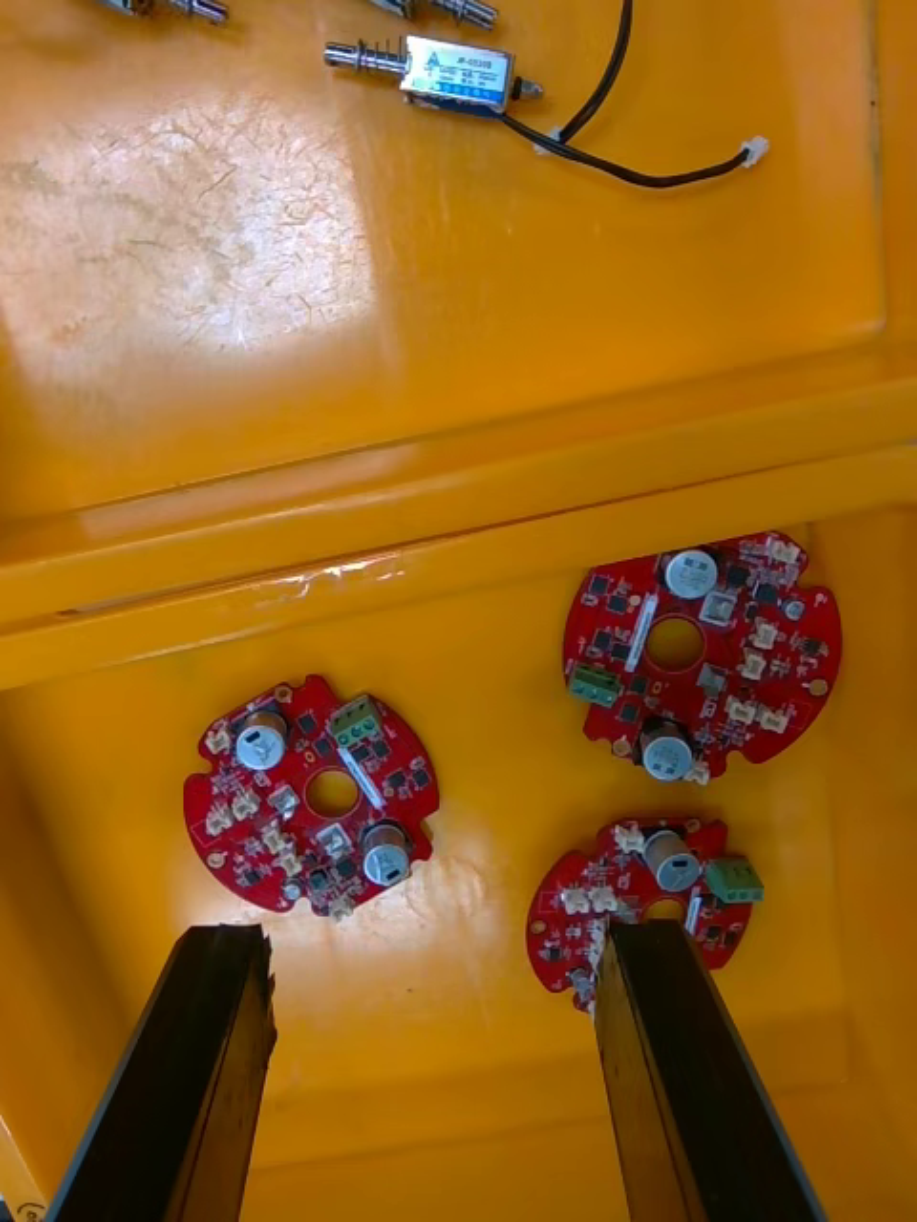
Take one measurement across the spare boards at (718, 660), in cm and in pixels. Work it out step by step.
Actual span ≈ 9.1 cm
Edges: (568, 689), (839, 637)
Apparent span = √((839 - 568)² + (689 - 637)²) = 276 px
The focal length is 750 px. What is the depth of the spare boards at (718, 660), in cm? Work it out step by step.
Distance from the camera = focal length × actual span / apparent span = 750 × 9.1 / 276 = 24.7 cm
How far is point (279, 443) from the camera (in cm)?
24.8
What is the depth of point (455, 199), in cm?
22.6
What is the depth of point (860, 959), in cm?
29.0
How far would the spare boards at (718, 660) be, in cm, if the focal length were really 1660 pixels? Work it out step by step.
Distance from the camera = focal length × actual span / apparent span = 1660 × 9.1 / 276 = 54.7 cm
